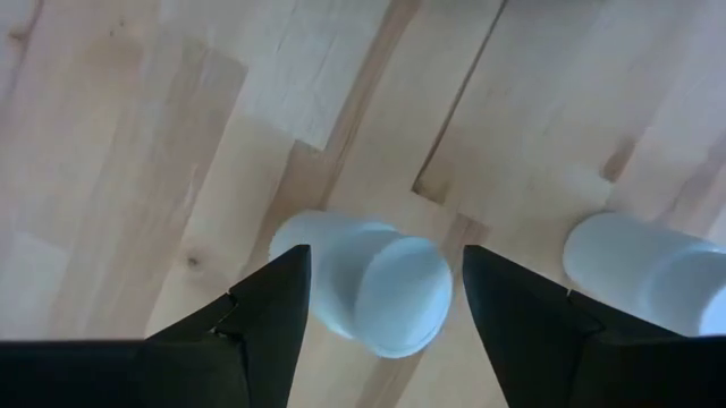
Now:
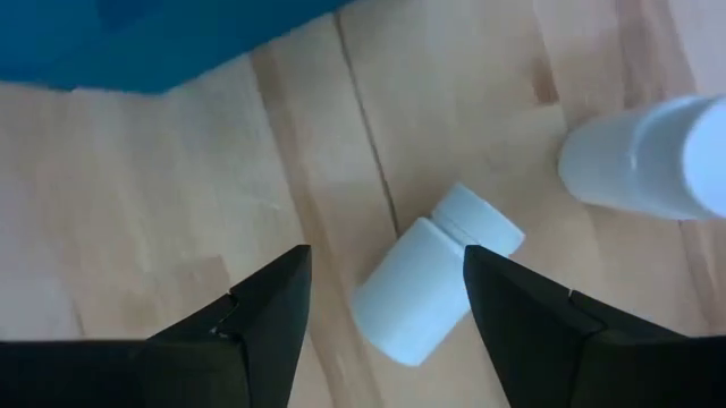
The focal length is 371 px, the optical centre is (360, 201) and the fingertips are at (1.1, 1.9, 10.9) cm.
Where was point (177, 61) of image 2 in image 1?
out of view
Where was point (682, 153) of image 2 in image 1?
[710, 301]
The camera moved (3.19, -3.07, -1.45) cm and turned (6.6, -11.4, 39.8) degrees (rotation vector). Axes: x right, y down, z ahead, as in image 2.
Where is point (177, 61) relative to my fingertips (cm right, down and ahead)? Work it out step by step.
Match in image 1: out of view, so can't triangulate
Depth ≈ 15.3 cm
Right of the camera = (x − centre x) × depth / focal length = (177 − 360) × 15.3 / 371 = -7.5 cm
Down from the camera = (y − centre y) × depth / focal length = (61 − 201) × 15.3 / 371 = -5.8 cm
From the fingertips = (right, down, depth) − fingertips = (-7.5, -5.8, 15.3) − (1.1, 1.9, 10.9) = (-8.6, -7.7, 4.4) cm
Would the fingertips close on that exact spot? no
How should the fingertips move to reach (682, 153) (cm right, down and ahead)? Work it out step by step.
Match in image 1: (710, 301)
Lens distortion: small
With the camera's turn undone = (710, 301) rotated by (-6.6, 11.4, -39.8) degrees = (873, 31)
Parallax in x = 873 − 682 = 191 px
Pixels from centre = 873 − 360 = 513 px
Depth = (focal length × move right − pixels from centre × move ahead) / parallax = (371 × 3.19 − 513 × (-1.45)) / 191 = (1183.49 − (-743.85)) / 191 = 1927.34 / 191 = 10.1 cm
Right of the camera = (x − centre x) × depth / focal length = (682 − 360) × 10.1 / 371 = 8.8 cm
Down from the camera = (y − centre y) × depth / focal length = (153 − 201) × 10.1 / 371 = -1.3 cm
From the fingertips = (right, down, depth) − fingertips = (8.8, -1.3, 10.1) − (1.1, 1.9, 10.9) = (7.7, -3.2, -0.8) cm
Would the fingertips close on that exact spot? no
